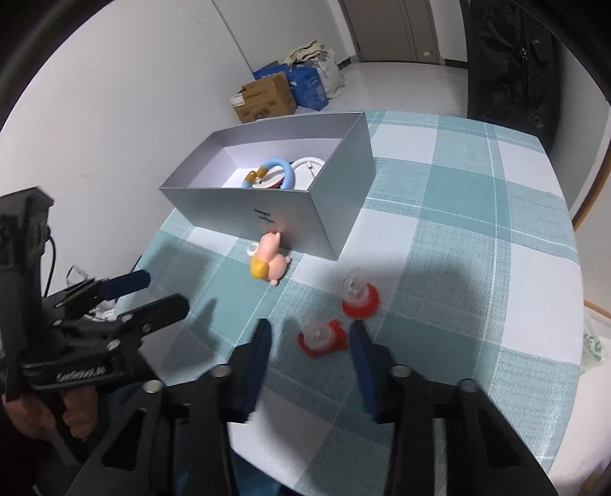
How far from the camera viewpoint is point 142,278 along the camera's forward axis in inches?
7.06

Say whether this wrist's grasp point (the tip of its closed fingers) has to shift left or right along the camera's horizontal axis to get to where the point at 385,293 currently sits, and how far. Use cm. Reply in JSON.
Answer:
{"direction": "right", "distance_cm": 4.3}

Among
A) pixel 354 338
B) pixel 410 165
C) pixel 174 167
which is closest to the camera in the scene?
pixel 354 338

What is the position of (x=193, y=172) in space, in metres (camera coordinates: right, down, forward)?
(-0.130, -0.102, 0.222)

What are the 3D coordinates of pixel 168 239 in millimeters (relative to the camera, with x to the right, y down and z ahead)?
(-172, -30, 244)

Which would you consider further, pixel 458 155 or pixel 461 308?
pixel 458 155

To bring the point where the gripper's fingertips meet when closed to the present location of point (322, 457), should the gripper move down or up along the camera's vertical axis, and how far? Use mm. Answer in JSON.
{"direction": "down", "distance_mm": 68}

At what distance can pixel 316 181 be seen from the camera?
4.47 inches

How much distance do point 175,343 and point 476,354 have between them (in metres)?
0.215

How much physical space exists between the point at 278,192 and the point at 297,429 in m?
0.132

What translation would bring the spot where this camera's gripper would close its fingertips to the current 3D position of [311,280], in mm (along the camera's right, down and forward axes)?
(-2, -26, 29)

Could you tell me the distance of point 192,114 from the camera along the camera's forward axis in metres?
0.835

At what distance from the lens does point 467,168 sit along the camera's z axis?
0.542ft

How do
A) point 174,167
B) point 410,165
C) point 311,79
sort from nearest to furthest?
1. point 410,165
2. point 174,167
3. point 311,79

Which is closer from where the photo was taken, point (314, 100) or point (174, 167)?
point (174, 167)

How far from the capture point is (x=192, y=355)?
155 millimetres

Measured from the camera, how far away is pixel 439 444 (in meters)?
0.081

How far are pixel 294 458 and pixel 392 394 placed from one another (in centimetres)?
8.3

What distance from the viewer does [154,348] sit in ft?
0.554

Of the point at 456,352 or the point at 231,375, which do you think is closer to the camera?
the point at 231,375

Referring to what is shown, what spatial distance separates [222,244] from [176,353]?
0.348 ft

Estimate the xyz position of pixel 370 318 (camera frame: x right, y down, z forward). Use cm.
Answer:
(3.4, 3.2, 13.3)

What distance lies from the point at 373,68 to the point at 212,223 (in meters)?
2.240

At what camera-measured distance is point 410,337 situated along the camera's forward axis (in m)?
0.119

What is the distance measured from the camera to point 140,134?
675 mm

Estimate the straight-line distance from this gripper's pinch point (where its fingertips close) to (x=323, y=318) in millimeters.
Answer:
14

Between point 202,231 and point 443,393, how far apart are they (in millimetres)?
244
